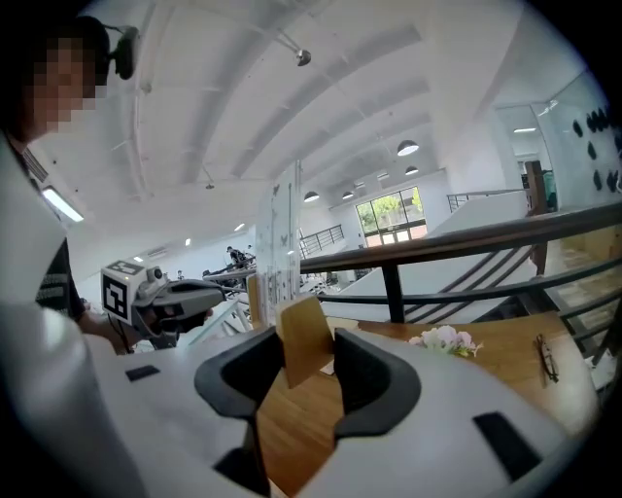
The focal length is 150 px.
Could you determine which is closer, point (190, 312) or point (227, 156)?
point (190, 312)

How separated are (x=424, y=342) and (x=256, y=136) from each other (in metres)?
4.25

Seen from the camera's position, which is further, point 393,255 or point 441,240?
point 393,255

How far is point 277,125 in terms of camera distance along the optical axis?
2641mm

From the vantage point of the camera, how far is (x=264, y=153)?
3566 mm

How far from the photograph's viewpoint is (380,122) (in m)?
3.05

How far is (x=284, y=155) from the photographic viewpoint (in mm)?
3974

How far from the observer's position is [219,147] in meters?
2.63

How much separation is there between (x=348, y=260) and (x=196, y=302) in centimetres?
53.2

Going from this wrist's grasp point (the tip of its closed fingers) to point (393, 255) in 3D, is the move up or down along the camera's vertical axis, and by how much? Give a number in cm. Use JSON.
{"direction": "up", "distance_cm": 4.5}

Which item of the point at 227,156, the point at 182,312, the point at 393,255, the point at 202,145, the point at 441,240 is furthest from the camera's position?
the point at 227,156

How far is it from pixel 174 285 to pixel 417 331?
2.151ft

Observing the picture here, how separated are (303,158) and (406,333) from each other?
16.046 ft

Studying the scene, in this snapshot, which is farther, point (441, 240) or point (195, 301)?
point (441, 240)

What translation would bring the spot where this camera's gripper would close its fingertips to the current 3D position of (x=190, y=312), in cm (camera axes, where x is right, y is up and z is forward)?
(-16.0, -3.0, 5.8)

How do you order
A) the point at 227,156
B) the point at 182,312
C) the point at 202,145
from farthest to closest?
the point at 227,156, the point at 202,145, the point at 182,312

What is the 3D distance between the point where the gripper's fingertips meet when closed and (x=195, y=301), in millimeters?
166

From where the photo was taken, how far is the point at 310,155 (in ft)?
13.13

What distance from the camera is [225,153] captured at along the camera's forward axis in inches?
115.99

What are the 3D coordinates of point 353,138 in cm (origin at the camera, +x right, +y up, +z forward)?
(128.0, 344.6, 369.0)

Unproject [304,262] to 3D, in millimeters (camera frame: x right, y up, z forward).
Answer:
(-32, -48, 776)

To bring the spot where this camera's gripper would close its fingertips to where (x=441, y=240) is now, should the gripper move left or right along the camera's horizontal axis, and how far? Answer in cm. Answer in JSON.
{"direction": "right", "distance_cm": 41.6}

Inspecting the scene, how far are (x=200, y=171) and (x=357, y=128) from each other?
4317mm

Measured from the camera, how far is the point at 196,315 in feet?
0.65

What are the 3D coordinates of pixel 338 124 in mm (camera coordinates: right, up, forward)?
(747, 3450, 3161)

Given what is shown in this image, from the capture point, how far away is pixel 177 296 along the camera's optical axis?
16.3 centimetres

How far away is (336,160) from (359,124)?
159.5cm
